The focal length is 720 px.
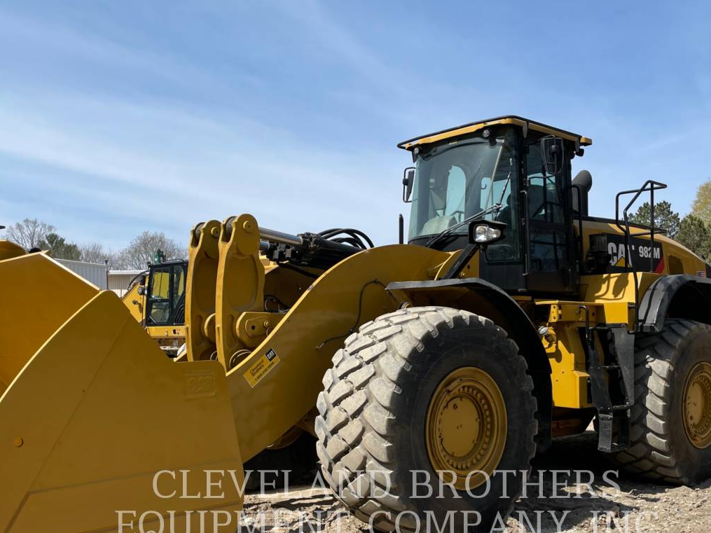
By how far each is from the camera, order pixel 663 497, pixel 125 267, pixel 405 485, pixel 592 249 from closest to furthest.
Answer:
pixel 405 485
pixel 663 497
pixel 592 249
pixel 125 267

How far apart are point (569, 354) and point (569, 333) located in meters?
0.21

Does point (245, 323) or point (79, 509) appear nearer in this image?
point (79, 509)

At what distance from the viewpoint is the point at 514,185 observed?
573cm

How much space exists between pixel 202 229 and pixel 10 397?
6.78ft

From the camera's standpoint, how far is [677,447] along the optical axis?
18.2 ft

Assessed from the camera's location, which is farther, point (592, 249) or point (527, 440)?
point (592, 249)

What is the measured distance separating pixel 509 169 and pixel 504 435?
91.1 inches

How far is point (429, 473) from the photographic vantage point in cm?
382

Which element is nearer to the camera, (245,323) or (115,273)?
(245,323)

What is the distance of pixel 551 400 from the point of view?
501 cm

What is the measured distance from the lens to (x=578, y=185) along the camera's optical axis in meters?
6.64

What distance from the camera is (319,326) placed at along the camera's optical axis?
4.26 meters

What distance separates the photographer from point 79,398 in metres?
2.76

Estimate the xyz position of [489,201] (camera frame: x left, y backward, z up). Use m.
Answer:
(-1.07, -5.74, 0.51)

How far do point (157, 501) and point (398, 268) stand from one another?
2.33 metres

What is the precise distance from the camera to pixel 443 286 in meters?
4.50

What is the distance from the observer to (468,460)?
4148 millimetres

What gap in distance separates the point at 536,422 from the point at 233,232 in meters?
2.20

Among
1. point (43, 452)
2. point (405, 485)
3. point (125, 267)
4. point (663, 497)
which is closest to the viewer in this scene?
point (43, 452)

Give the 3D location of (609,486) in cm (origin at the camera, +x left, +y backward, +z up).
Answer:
(-204, -567, -176)

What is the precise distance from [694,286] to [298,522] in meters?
4.42

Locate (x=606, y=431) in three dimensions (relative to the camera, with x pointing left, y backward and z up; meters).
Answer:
(-1.87, -5.28, -1.23)
